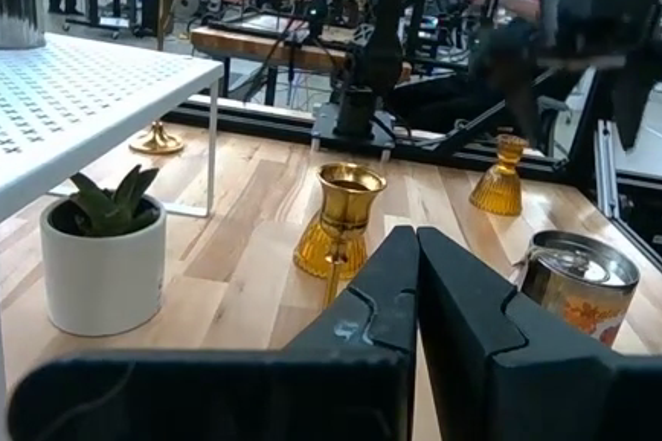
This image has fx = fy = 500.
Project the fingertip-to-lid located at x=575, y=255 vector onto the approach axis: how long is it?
approximately 215 mm
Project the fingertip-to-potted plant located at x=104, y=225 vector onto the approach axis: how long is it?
approximately 197 mm
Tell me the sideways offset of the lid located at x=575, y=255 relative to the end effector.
133 mm right
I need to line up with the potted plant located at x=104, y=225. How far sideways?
190 mm left
